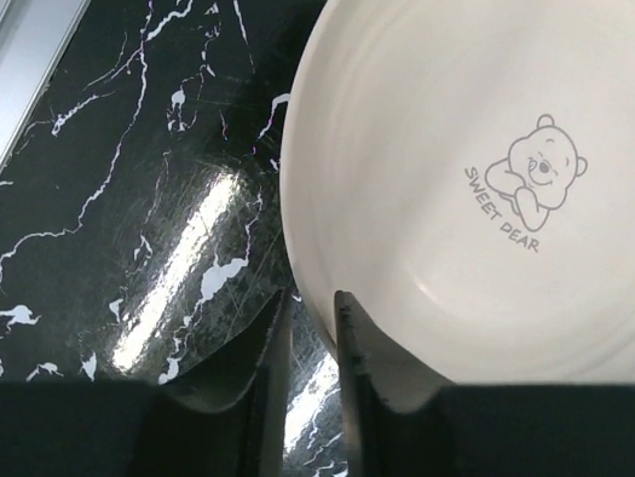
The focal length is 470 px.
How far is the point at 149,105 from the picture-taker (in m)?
0.217

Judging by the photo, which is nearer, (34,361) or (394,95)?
(394,95)

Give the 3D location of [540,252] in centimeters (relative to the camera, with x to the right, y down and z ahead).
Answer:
(8.8, 0.6, 18.5)

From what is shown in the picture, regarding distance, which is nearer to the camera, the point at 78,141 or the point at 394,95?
the point at 394,95

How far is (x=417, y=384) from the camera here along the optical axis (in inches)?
3.04

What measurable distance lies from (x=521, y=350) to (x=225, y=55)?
17.8 cm

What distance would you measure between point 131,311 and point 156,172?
6.9 centimetres

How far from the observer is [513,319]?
7.23 inches

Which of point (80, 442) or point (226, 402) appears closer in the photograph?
point (80, 442)

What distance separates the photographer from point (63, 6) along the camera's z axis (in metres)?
0.211

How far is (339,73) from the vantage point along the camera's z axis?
0.159m

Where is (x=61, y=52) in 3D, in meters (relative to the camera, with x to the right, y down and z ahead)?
(-0.116, -0.084, 0.213)

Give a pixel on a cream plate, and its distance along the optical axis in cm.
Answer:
(503, 155), 18.1 cm

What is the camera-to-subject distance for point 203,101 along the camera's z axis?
21.6 cm

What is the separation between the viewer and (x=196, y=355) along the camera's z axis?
23.5 centimetres

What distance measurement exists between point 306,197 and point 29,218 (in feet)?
0.489

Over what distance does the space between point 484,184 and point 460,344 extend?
6.2 cm

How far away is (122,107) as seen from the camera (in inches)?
8.52
